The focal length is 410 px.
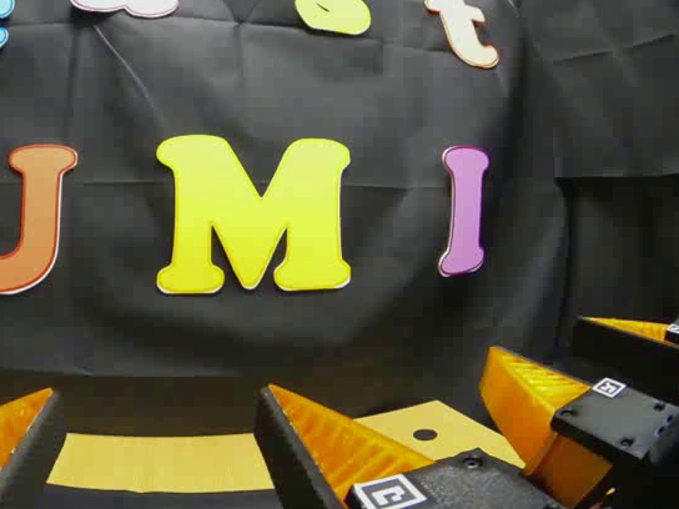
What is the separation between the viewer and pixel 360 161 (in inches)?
27.48

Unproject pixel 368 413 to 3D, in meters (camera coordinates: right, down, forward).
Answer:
(0.089, 0.366, 0.784)

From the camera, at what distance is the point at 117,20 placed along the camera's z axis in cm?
49.6

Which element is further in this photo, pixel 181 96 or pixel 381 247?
pixel 381 247

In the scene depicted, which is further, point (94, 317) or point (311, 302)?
point (311, 302)

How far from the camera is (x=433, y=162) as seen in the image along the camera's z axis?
2.481ft

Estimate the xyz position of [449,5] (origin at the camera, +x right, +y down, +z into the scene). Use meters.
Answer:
(0.348, -0.637, 0.777)

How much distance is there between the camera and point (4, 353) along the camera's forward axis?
454 mm

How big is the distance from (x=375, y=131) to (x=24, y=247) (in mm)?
647

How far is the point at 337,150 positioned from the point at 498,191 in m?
0.39

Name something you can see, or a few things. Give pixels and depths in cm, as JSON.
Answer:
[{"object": "wooden table", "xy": [147, 462], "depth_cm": 51.2}]

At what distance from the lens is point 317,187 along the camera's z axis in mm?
663

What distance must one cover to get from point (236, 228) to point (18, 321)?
395 mm

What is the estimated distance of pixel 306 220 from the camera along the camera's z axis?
0.66 meters

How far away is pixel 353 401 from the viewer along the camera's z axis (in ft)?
2.50

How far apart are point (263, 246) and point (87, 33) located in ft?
1.70

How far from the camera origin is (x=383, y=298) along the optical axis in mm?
737
